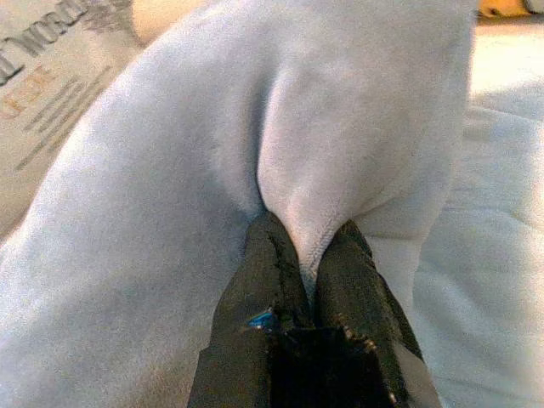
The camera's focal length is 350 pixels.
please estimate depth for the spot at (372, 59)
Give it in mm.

96mm

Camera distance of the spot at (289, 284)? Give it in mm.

67mm

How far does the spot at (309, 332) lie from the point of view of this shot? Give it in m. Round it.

0.06m

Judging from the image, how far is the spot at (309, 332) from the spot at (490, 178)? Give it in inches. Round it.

8in

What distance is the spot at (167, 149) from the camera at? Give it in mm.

105mm

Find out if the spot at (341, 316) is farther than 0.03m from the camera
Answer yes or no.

yes

